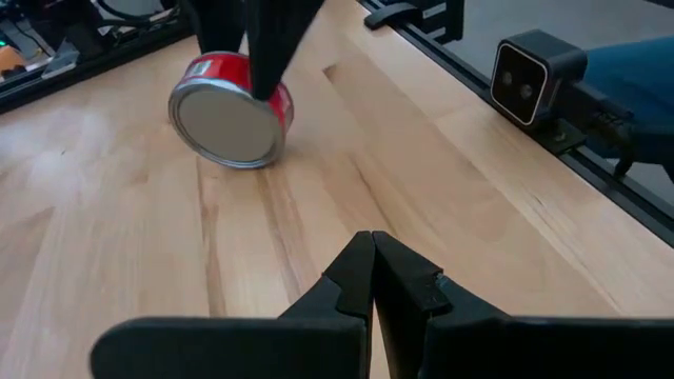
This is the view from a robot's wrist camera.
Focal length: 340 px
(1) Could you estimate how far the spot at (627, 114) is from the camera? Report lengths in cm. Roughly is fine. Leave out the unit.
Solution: 17
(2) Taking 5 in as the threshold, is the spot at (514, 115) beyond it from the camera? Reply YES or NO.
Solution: YES
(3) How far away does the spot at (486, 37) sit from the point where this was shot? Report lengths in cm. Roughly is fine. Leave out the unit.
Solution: 184
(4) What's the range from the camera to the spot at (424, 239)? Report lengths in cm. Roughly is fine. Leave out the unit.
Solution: 20
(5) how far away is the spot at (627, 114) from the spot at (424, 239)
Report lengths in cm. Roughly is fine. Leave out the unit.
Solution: 12
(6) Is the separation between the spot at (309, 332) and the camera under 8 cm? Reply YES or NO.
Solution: YES
